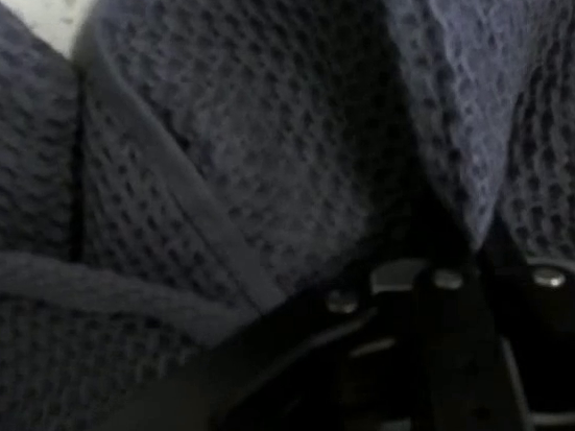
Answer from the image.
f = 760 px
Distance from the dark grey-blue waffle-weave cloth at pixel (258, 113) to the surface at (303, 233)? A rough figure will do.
3 centimeters
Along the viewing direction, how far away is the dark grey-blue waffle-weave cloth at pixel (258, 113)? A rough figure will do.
16 centimeters
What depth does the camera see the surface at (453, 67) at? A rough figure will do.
13 centimeters
